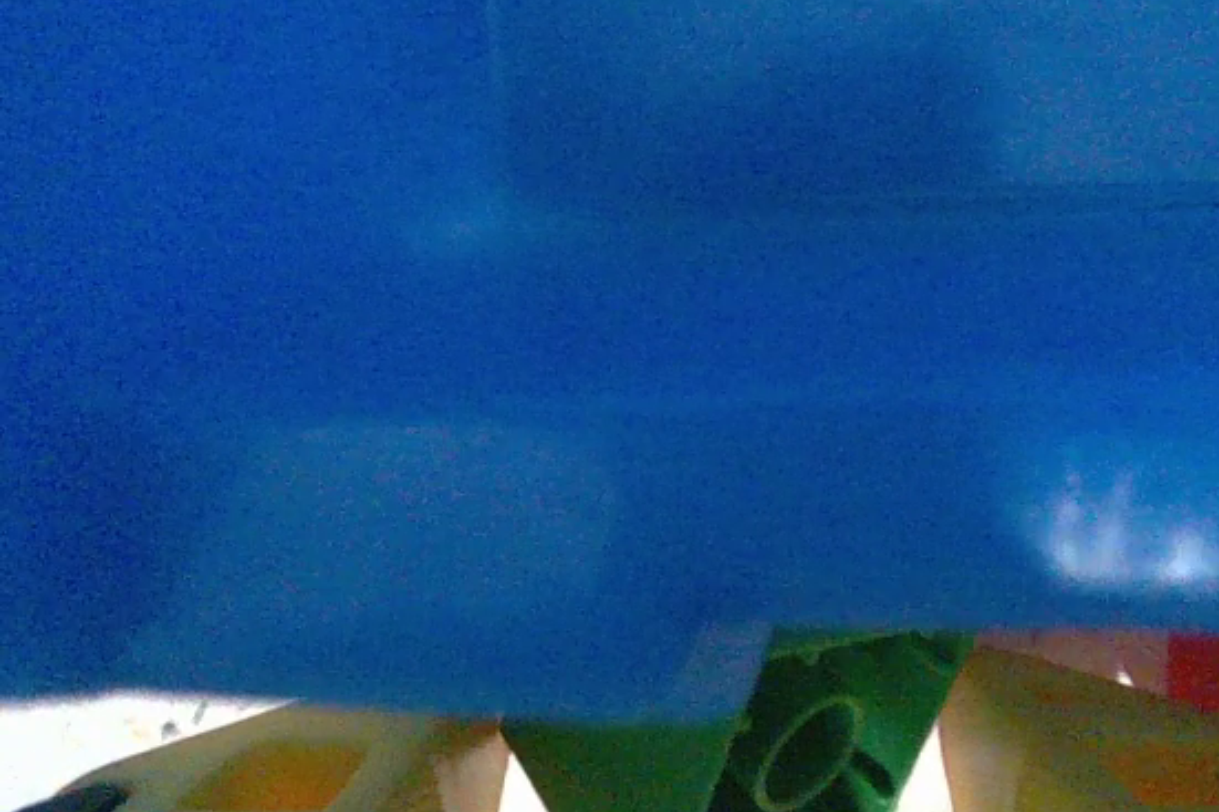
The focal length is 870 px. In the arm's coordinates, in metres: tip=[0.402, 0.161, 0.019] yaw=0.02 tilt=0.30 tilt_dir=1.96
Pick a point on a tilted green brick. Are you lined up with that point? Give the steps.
Tilted green brick: at (753, 773)
Spot straight below the gripper: (724, 693)
Offset right in the picture ~ 0.004 m
Offset up in the picture ~ 0.003 m
Picture right, in the arm's axes = (cos(yaw), sin(yaw)) = (cos(0.02), sin(0.02)) = (1.000, 0.020)
Picture up, in the arm's axes = (-sin(yaw), cos(yaw)) = (-0.020, 1.000)
Move = offset right * picture right + offset up * picture up = 0.004 * (1.000, 0.020) + 0.003 * (-0.020, 1.000) = (0.004, 0.003) m
Target = tip + move = (0.402, 0.161) + (0.004, 0.003) = (0.406, 0.164) m
Length of the move = sqrt(0.004**2 + 0.003**2) = 0.005 m
Lined up (within 0.02 m)? 0.005 < 0.02, so yes
